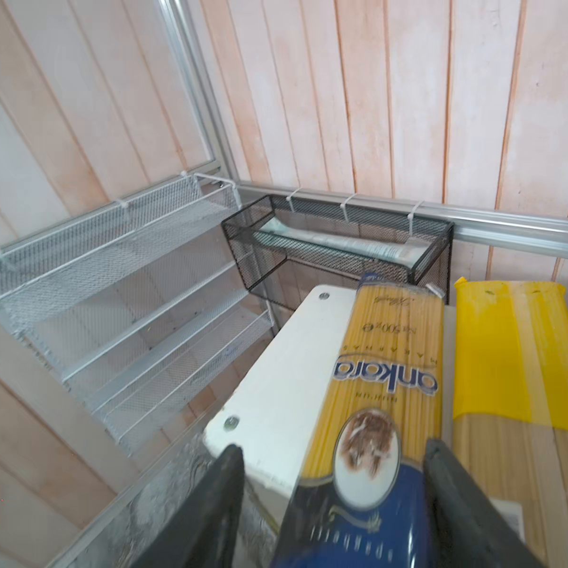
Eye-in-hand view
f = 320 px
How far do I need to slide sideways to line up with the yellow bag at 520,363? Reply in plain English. I'd say 0.136 m to the right.
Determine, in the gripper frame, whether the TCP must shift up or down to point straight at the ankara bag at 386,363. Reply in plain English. It's down.
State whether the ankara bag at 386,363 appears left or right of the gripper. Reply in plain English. Confirmed: right.
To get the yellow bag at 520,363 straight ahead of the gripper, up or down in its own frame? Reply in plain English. Shift down.
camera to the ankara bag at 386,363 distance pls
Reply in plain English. Around 0.236 m.
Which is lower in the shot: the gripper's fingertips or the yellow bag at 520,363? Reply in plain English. The gripper's fingertips are lower in the shot.
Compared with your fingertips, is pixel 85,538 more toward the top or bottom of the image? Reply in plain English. Pixel 85,538 is closer to the bottom edge than the fingertips.
